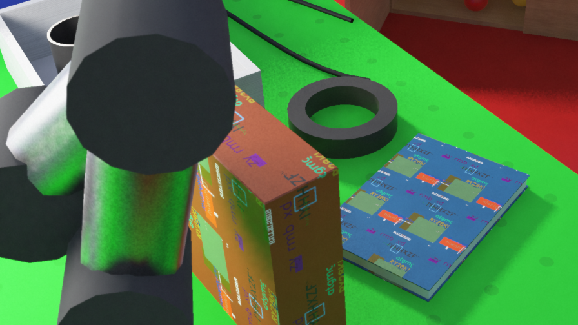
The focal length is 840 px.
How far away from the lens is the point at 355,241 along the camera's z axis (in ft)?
2.365

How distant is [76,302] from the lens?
0.444 m

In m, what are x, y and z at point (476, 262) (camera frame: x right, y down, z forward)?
(0.158, 0.084, 0.709)

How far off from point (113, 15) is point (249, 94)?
474 mm

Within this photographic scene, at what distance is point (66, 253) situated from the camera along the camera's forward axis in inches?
19.92

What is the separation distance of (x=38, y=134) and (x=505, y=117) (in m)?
1.747

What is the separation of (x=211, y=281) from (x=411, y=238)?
0.568 ft

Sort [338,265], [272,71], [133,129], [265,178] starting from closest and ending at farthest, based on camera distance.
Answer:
[133,129]
[265,178]
[338,265]
[272,71]

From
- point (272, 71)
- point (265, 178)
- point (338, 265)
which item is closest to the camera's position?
point (265, 178)

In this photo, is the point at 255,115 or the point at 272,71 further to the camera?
the point at 272,71

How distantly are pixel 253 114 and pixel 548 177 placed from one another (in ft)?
1.097

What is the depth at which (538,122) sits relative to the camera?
203.1 cm

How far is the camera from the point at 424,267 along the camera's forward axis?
69.0 centimetres

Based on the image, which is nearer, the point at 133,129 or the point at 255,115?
the point at 133,129

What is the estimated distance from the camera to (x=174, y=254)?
45.9 cm

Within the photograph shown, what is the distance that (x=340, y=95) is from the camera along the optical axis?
900mm

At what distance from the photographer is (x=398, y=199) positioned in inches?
29.87

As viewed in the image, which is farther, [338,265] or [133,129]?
[338,265]

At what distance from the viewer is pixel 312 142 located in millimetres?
833

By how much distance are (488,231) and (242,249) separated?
25.4 centimetres

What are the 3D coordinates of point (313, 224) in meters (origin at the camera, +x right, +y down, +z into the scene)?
(0.016, 0.040, 0.553)

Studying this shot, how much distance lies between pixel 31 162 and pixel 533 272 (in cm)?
42.5

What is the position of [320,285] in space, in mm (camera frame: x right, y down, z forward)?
(22, 86, 590)
